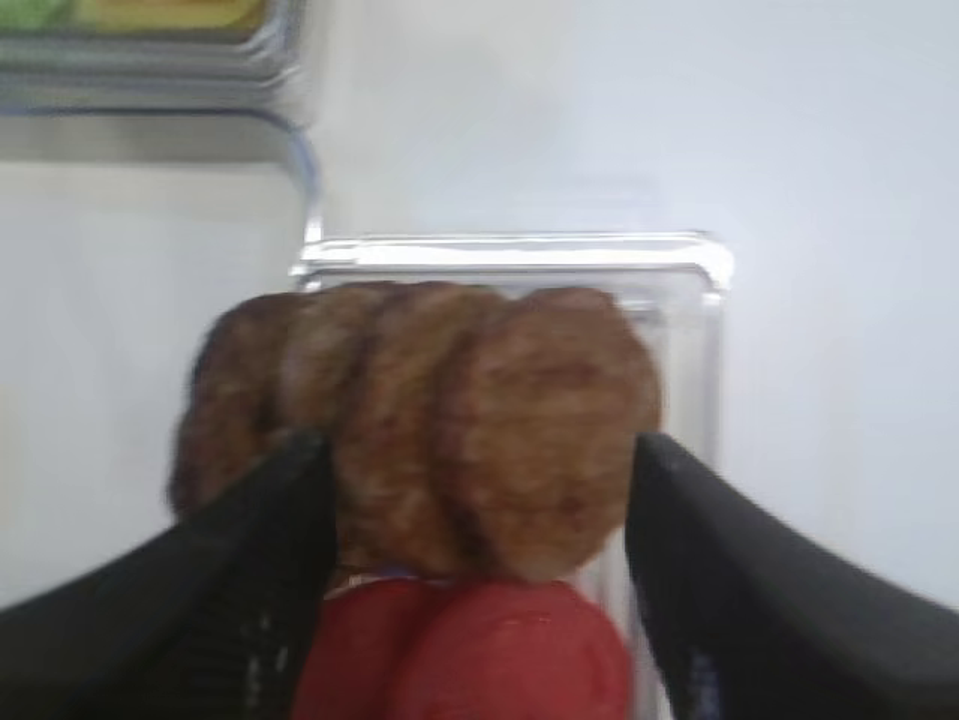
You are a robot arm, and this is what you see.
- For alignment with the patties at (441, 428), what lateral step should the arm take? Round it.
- It's 1 centimetre to the left.
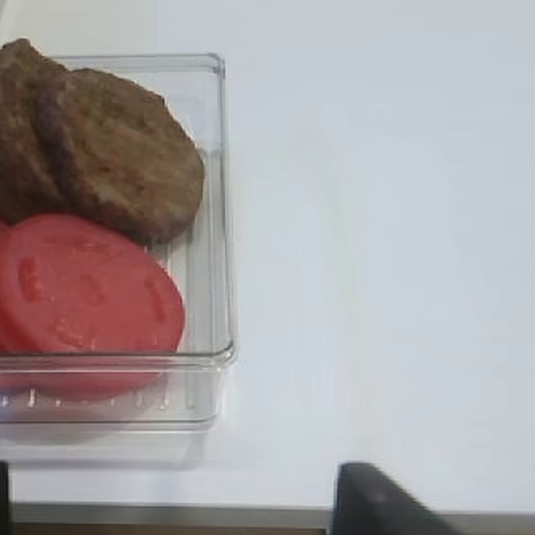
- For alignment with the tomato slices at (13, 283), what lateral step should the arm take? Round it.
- It's 6 centimetres to the left.
